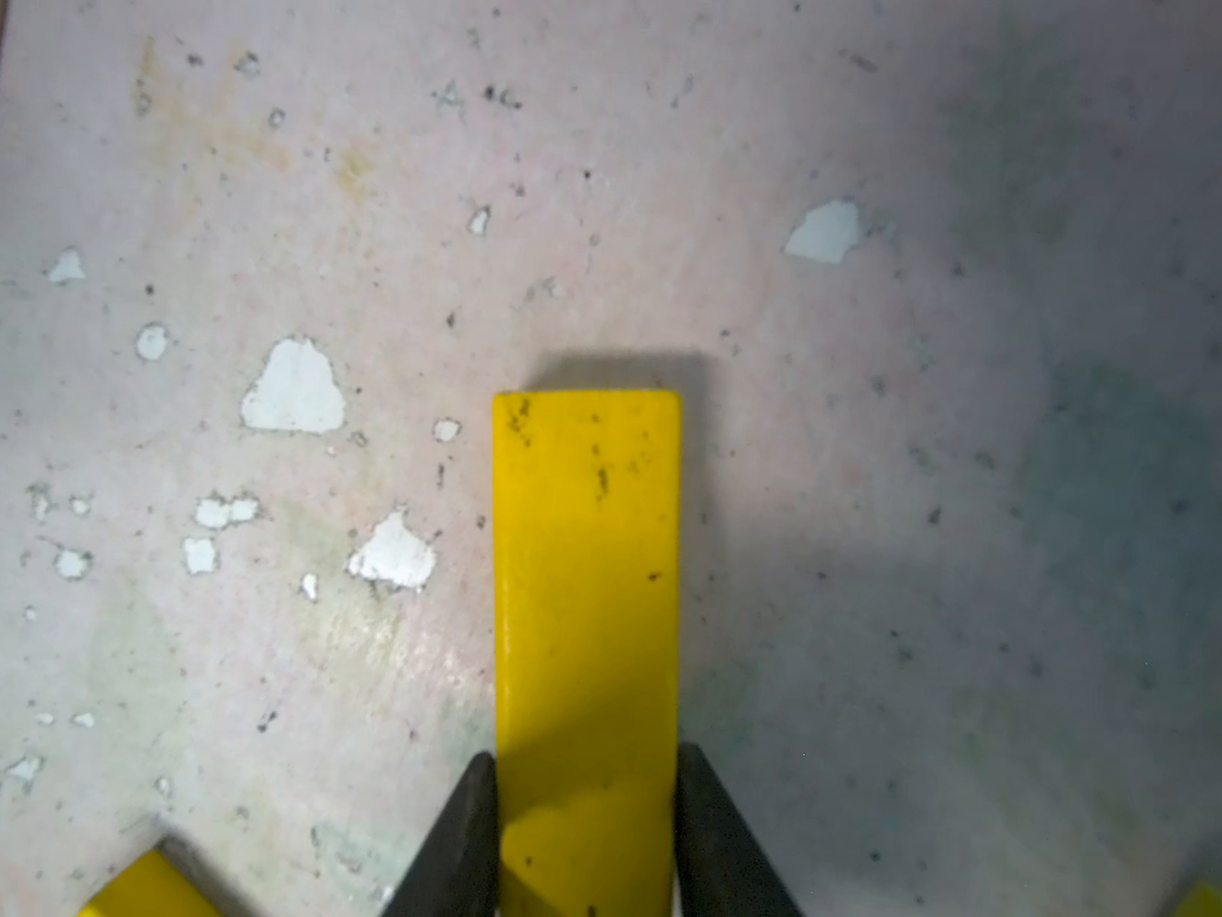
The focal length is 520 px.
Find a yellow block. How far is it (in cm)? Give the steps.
Position in the image: (615, 507)
Edges: (496, 654), (677, 654)
Size in the image = 677 - 496 = 181 px
Real size ≈ 2.8 cm
Distance from the camera = focal length · real size / size in the image = 520 · 2.8 / 181 = 8.0 cm
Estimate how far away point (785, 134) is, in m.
0.088
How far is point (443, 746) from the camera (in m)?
0.103
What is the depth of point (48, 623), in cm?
11.3
